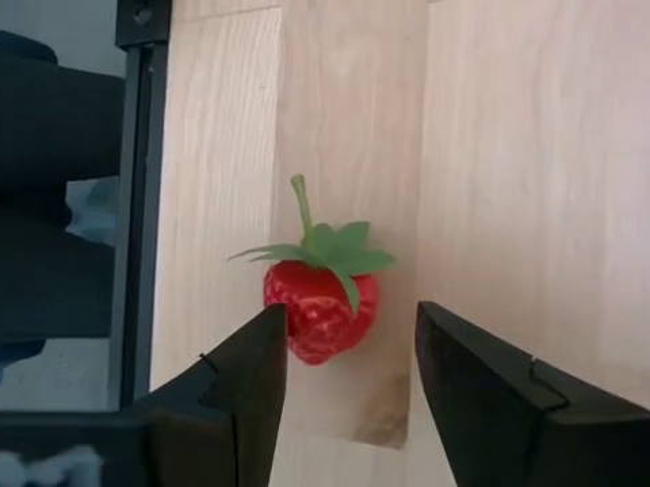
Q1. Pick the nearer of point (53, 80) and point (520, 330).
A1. point (520, 330)

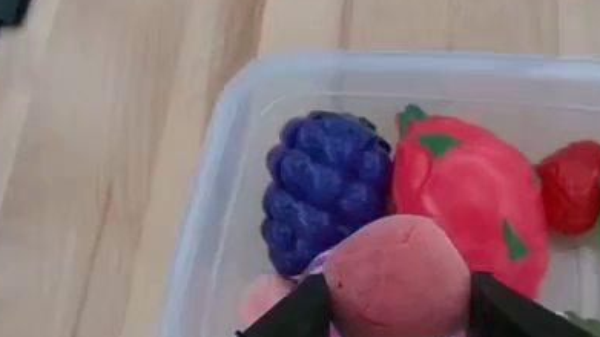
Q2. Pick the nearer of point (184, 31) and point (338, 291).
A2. point (338, 291)

